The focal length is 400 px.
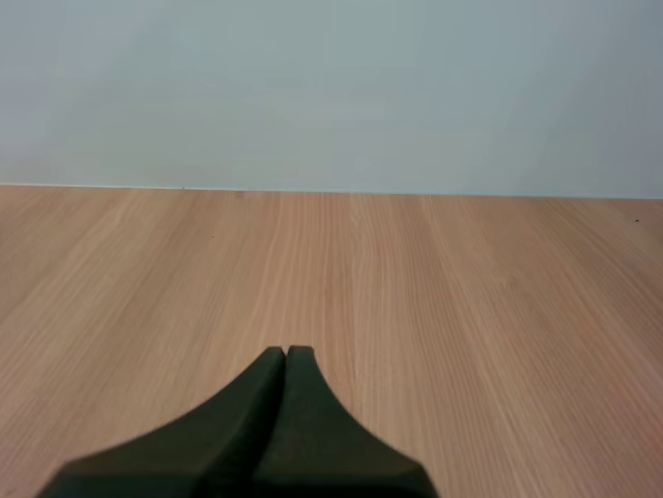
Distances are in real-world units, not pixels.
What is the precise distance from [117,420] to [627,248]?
0.471m

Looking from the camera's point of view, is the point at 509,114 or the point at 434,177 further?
the point at 434,177

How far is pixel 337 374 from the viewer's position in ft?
0.888

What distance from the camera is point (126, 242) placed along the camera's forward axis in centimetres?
39.4

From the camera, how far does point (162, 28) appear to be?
38.7 centimetres

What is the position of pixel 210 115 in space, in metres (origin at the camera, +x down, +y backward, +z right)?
(-0.150, -0.438, -0.135)

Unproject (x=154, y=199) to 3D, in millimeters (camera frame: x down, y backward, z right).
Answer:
(-62, -465, -208)

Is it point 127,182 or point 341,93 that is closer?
point 341,93

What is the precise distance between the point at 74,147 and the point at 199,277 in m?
0.257

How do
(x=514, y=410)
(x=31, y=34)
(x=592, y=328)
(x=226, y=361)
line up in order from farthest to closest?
(x=31, y=34), (x=592, y=328), (x=226, y=361), (x=514, y=410)

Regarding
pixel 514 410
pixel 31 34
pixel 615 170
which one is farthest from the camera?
pixel 615 170

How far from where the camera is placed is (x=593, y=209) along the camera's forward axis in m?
0.471

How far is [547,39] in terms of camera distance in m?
0.393

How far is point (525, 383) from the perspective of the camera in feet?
0.880

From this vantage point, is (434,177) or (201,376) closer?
(201,376)

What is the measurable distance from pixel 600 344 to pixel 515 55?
28.8cm

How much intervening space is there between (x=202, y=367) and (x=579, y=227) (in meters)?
0.408

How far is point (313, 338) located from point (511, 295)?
0.571ft

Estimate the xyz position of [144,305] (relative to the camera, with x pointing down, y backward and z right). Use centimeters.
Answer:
(4.2, -32.1, -15.2)

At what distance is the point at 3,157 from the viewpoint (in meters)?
0.468

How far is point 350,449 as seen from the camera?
6.0cm

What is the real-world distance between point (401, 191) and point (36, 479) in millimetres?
417

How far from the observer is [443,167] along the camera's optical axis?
47.3cm
